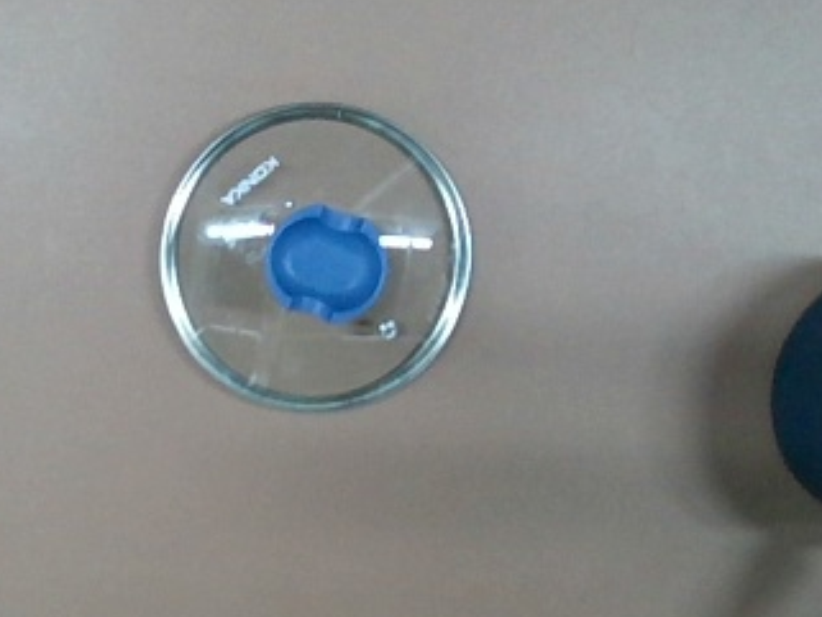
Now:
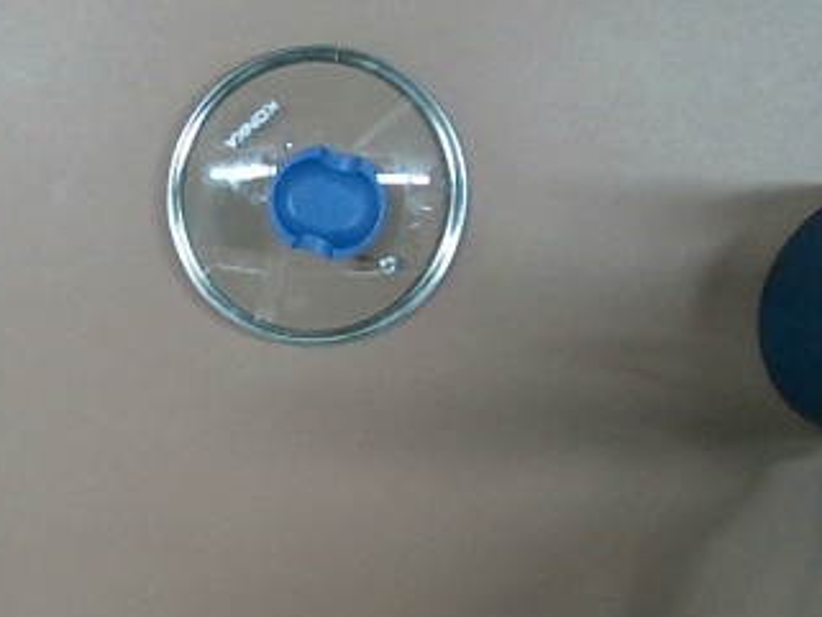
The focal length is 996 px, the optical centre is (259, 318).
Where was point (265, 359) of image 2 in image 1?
[257, 425]
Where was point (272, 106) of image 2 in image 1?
[272, 163]
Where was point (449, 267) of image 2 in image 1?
[451, 333]
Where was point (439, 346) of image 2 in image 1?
[440, 416]
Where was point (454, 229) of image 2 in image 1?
[457, 294]
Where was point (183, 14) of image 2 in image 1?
[182, 66]
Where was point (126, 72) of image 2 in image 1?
[122, 124]
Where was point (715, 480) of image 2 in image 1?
[727, 564]
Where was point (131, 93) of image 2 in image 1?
[127, 145]
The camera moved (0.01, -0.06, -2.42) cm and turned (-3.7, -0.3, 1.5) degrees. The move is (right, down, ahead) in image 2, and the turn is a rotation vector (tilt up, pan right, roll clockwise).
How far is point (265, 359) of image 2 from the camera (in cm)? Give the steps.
Same point in image 1: (257, 425)
Lens distortion: small
Corrected for the turn = (257, 425) rotated by (3.7, 0.3, -1.5) degrees = (264, 360)
Parallax in x = 264 − 265 = -1 px, too small to triangulate
Depth by eye ≈ 59.5 cm
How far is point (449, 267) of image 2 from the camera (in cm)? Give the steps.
Same point in image 1: (451, 333)
Lens distortion: small
Corrected for the turn = (451, 333) rotated by (3.7, 0.3, -1.5) degrees = (456, 264)
Parallax in x = 456 − 449 = 7 px, too small to triangulate
Depth by eye ≈ 59.0 cm
